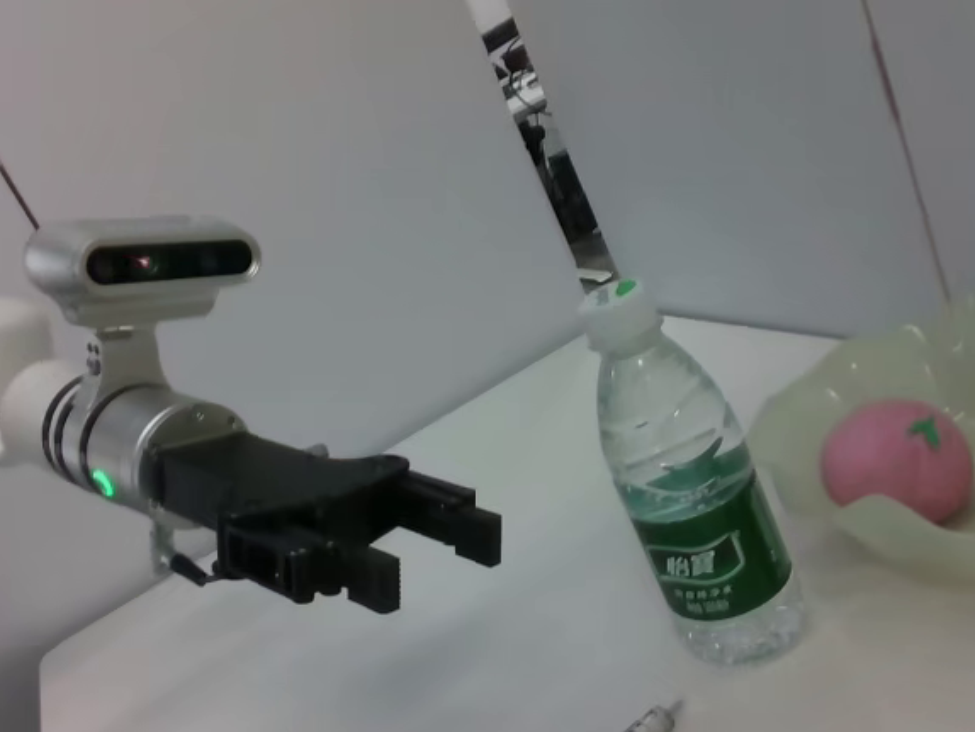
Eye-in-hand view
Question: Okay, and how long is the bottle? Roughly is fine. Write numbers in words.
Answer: Eighteen centimetres

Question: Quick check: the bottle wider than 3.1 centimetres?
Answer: Yep

